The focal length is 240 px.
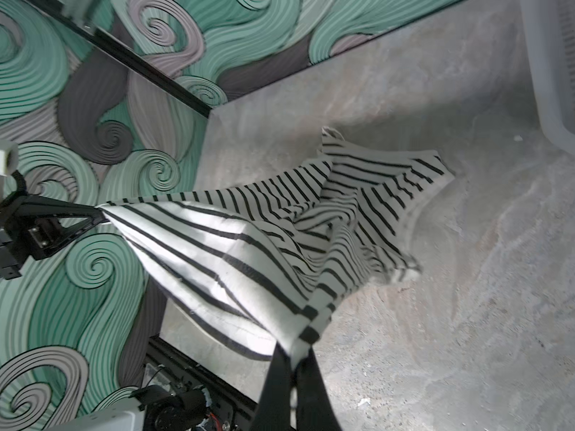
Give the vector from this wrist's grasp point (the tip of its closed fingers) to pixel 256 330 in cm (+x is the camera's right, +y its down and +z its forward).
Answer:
(-1.6, 0.5, 2.9)

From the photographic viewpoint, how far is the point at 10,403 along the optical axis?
1.791 feet

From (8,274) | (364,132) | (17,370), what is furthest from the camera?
(17,370)

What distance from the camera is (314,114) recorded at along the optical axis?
1.799ft

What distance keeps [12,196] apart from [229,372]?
0.459m

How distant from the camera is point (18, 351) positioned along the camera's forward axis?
1.821 ft

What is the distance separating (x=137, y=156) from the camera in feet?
2.410

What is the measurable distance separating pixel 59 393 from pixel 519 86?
1.082 m

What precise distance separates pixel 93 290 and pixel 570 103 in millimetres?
992

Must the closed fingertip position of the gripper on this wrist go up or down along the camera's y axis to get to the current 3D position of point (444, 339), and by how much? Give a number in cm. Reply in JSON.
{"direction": "down", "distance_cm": 10.4}

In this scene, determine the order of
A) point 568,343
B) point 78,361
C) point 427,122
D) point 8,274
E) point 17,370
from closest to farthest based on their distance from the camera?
point 568,343 < point 8,274 < point 427,122 < point 17,370 < point 78,361

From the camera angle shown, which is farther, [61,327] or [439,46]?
[61,327]

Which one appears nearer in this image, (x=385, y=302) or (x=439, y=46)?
(x=385, y=302)

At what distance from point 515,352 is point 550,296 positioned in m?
0.071

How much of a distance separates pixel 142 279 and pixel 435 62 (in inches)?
34.68

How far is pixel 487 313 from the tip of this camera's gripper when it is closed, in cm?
32.6

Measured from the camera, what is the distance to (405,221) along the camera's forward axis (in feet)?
1.227

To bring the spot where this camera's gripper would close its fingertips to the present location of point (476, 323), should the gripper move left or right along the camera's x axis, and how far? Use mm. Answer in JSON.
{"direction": "right", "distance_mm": 237}

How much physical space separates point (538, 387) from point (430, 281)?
0.139 metres

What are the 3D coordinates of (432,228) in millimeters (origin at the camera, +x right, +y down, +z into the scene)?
(214, 18, 354)

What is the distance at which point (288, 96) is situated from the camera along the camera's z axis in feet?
2.026

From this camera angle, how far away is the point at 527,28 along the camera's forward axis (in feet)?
0.825

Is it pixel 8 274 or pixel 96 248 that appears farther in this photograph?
pixel 96 248

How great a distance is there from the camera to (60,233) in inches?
13.32

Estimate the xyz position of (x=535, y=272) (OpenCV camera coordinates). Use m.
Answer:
(0.292, 0.063, 0.279)

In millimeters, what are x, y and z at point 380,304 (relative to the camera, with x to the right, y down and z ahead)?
(144, 128, 374)

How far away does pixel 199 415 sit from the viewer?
1.671 ft
